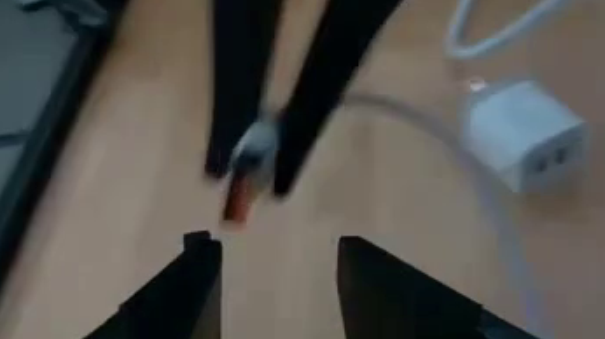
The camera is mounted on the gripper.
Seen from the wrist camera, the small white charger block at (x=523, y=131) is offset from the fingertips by 110 mm right.
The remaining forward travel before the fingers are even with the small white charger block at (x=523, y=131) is 120 mm.
